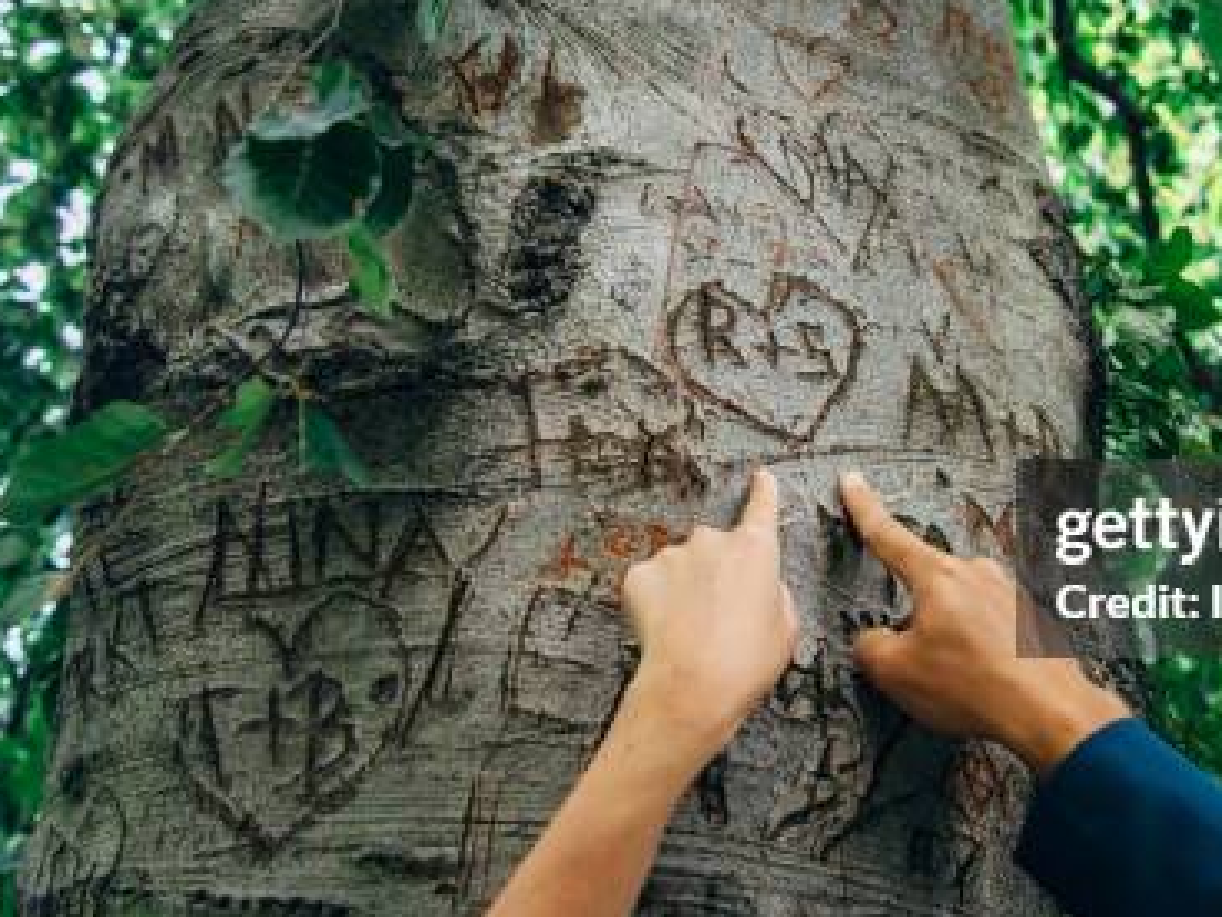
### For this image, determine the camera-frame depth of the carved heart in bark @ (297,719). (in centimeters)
118.4

